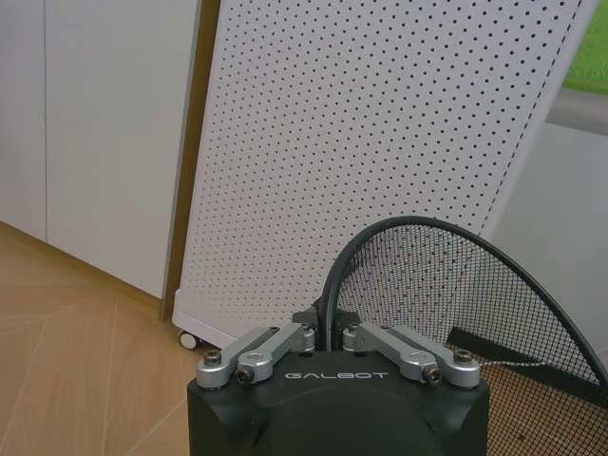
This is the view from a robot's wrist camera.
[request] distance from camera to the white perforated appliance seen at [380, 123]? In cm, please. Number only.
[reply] 58.8
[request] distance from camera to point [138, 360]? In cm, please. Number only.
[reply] 82.0
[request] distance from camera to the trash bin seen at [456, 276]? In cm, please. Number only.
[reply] 61.2
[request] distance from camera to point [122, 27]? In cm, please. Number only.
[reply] 75.4
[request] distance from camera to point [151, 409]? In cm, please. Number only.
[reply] 71.3
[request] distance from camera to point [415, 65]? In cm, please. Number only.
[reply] 54.9
